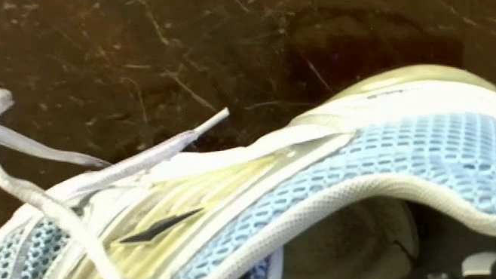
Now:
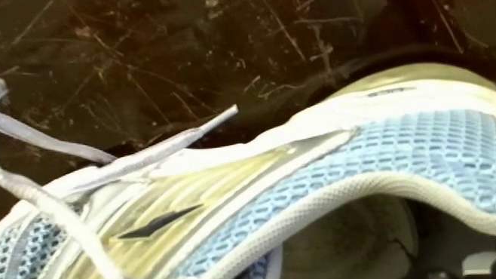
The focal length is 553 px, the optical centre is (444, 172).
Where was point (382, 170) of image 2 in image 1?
moved
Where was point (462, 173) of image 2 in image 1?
moved
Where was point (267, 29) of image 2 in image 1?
hidden
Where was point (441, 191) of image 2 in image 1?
moved
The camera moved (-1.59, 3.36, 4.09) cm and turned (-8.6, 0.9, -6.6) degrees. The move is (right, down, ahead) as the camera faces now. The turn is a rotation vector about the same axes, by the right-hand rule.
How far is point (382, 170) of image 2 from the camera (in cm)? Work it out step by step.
Match in image 1: it moved, so can't triangulate
Depth by eye ≈ 14.8 cm
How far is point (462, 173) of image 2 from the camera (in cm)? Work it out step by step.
Match in image 1: it moved, so can't triangulate
Depth by eye ≈ 14.7 cm
